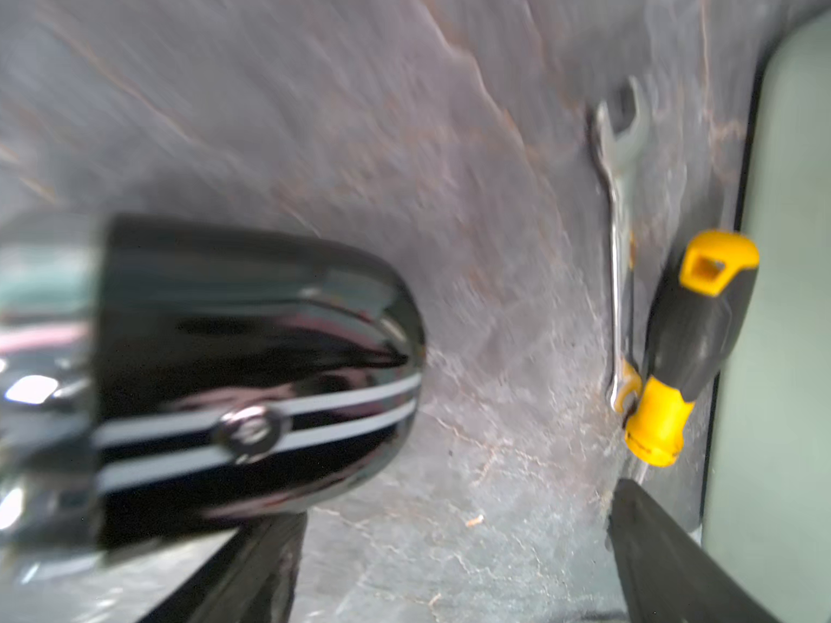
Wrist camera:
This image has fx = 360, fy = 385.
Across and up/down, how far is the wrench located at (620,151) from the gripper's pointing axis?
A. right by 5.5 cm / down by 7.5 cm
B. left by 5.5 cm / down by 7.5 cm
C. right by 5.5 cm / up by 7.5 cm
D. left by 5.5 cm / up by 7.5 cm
C
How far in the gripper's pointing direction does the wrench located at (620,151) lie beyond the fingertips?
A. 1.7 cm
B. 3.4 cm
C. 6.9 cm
C
